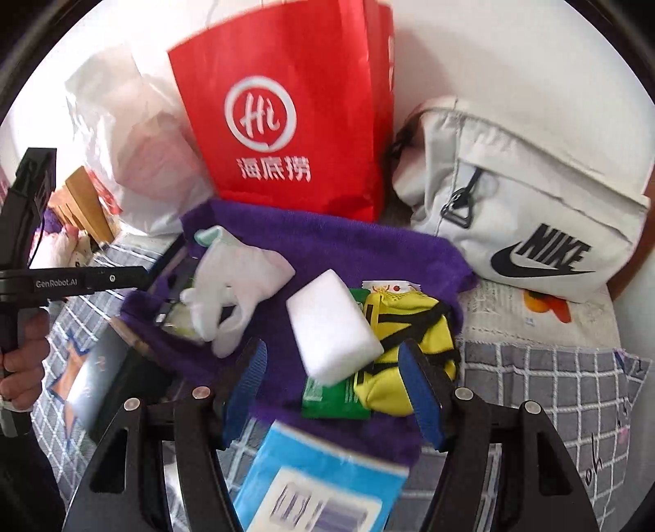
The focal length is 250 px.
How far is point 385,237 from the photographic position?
26.3 centimetres

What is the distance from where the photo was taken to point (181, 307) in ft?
0.74

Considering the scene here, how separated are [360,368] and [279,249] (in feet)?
0.60

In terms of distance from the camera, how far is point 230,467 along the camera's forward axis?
157 mm

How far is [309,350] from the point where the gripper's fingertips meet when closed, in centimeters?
5.1

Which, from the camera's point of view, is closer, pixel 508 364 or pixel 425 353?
pixel 425 353

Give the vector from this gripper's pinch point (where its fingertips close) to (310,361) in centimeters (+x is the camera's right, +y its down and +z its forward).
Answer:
(-1.7, 2.1, 4.0)

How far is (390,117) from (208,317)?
0.28m

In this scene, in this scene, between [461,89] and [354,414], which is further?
[461,89]

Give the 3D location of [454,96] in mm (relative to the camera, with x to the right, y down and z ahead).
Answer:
(111, -166, 166)

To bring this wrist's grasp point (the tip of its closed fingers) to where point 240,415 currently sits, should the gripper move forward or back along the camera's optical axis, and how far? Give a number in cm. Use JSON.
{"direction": "back", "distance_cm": 5.5}

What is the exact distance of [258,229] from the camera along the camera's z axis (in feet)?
1.04

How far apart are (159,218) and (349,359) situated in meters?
0.34

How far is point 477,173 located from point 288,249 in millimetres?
224

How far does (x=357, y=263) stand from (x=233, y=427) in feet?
0.73

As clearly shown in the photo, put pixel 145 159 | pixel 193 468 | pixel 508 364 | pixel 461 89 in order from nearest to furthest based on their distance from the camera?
pixel 193 468
pixel 508 364
pixel 461 89
pixel 145 159

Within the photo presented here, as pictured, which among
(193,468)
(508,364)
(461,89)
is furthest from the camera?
(461,89)

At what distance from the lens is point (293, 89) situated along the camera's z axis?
0.588ft

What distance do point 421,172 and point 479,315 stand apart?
16.2 centimetres

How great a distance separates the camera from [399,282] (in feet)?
0.82

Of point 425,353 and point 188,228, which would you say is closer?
point 425,353

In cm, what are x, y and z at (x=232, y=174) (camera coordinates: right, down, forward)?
(-12.9, -13.4, 28.7)

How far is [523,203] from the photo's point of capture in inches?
6.98

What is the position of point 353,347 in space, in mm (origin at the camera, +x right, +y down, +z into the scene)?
(13, 43, 156)

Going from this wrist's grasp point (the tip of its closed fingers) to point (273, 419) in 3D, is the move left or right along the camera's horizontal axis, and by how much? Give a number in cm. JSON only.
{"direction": "left", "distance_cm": 4.3}

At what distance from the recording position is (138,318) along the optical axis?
22.7 centimetres

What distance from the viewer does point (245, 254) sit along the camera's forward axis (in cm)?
23.0
